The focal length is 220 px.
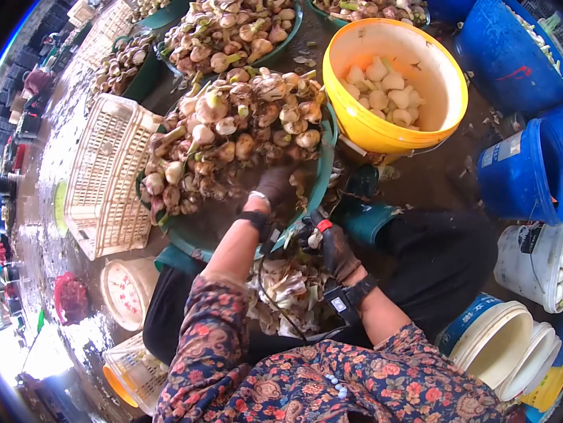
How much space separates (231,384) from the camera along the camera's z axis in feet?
0.572

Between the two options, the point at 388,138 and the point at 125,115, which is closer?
the point at 388,138

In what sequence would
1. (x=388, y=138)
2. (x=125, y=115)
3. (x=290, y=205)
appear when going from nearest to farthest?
(x=388, y=138) → (x=290, y=205) → (x=125, y=115)

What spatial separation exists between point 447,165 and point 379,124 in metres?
0.446

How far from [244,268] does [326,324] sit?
0.450 meters

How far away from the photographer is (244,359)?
255 mm

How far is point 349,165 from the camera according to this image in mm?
643

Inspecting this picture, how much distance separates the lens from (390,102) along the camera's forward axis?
19.21 inches

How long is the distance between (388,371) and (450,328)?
436 millimetres

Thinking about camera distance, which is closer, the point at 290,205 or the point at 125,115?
the point at 290,205

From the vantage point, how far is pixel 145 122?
51.9cm

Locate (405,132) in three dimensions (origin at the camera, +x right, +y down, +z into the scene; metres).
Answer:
(0.204, -0.133, 0.302)

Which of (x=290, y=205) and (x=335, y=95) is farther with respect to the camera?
(x=290, y=205)

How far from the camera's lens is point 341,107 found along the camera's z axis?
365 mm

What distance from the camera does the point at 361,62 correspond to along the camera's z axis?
44.3cm

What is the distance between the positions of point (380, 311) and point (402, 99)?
0.497 metres

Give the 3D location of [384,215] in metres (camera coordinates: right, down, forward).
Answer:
(0.219, 0.008, 0.427)

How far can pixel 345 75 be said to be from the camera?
1.504ft

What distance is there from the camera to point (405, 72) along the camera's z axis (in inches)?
17.27

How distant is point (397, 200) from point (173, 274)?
0.678 meters

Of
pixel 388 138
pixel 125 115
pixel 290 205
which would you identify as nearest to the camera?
pixel 388 138

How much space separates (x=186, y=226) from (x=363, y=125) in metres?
0.524

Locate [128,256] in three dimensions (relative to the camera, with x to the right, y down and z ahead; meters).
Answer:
(-0.728, 0.209, 0.826)
